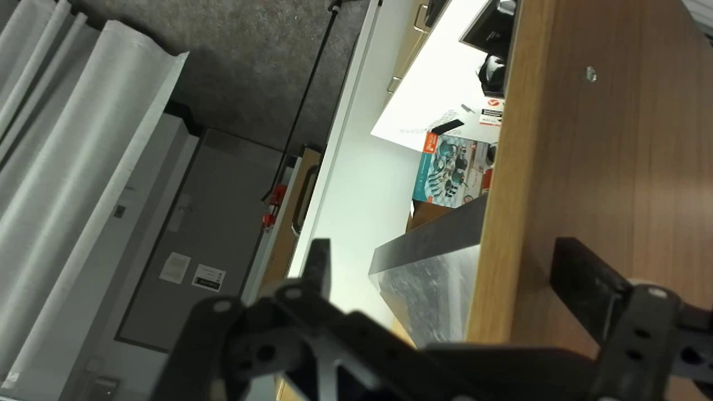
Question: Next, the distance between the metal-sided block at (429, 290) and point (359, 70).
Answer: 150.3 cm

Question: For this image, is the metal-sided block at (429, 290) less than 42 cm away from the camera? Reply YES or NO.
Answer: NO

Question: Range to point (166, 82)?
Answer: 357.1 cm

